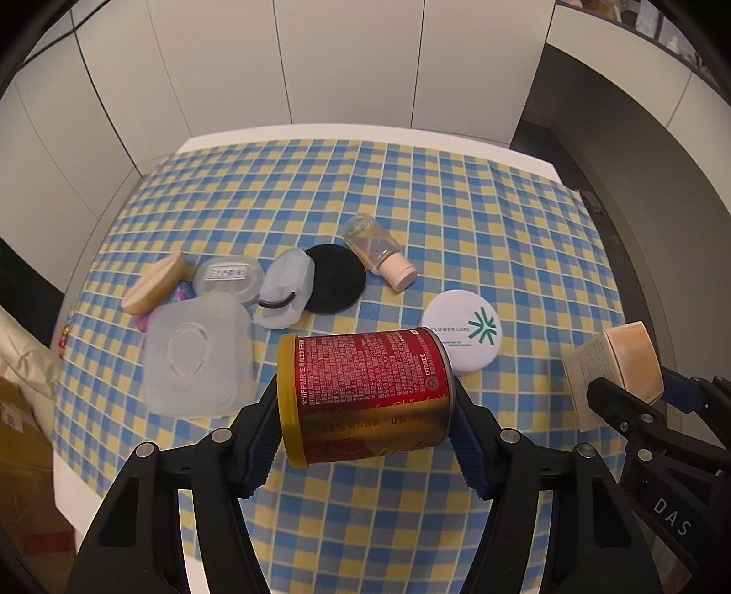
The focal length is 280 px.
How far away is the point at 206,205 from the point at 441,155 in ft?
0.861

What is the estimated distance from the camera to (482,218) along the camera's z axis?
0.233m

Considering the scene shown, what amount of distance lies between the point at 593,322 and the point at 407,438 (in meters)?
0.216

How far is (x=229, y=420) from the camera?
16.0 cm

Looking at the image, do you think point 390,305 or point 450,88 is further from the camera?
point 450,88

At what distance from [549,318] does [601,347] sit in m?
0.083

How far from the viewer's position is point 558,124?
1133mm

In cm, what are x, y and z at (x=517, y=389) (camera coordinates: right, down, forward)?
(10.7, 5.6, 16.9)

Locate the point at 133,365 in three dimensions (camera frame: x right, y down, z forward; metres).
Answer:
(-0.192, 0.047, 0.172)

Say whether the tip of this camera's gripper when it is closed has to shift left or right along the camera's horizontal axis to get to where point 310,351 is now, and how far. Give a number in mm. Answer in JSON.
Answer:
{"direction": "left", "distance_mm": 19}

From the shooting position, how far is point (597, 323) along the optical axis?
189 mm

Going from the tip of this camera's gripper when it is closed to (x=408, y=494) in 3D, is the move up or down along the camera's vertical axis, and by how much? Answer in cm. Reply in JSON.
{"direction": "down", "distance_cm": 7.8}

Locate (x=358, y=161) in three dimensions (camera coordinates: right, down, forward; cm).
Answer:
(-0.5, -15.6, 26.6)

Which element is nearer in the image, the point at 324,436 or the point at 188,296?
the point at 324,436

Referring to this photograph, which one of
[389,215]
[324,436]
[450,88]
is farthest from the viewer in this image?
[450,88]

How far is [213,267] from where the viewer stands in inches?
7.55

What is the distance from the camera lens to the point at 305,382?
89 millimetres

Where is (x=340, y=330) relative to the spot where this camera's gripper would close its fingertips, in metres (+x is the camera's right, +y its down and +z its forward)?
(-0.015, -0.021, 0.058)

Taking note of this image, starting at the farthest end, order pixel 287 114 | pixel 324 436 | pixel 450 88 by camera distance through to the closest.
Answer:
1. pixel 287 114
2. pixel 450 88
3. pixel 324 436

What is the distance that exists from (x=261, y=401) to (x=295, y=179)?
9.20 inches

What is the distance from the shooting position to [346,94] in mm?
803

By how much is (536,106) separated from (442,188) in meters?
1.707

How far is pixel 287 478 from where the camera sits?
0.146 meters

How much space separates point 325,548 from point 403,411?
0.125m

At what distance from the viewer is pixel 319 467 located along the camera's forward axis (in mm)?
150

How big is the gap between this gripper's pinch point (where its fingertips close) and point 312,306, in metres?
0.075

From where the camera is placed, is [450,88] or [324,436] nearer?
[324,436]
